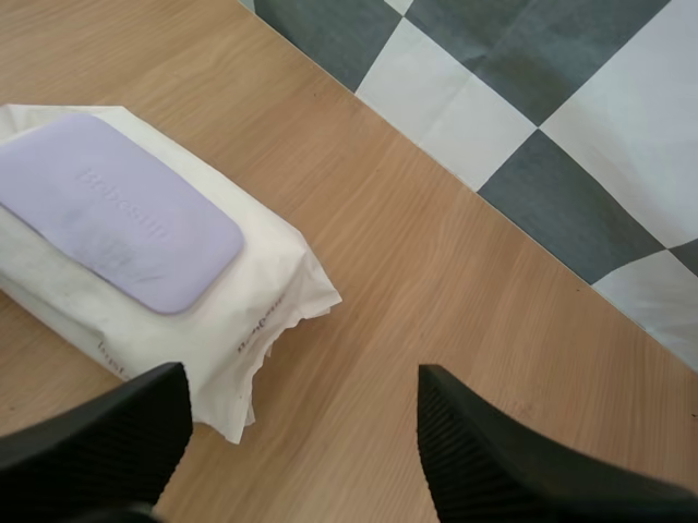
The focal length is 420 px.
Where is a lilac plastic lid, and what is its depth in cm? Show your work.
Pixel: (110, 206)
Edges: (21, 137), (211, 283)
Apparent size = √((211 − 21)² + (283 − 137)²) = 240 px
Real size ≈ 11.0 cm
Depth = focal length × real size / apparent size = 420 × 11.0 / 240 = 19.2 cm
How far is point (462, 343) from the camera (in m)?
0.341
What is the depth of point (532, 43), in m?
0.339
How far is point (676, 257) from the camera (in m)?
0.371
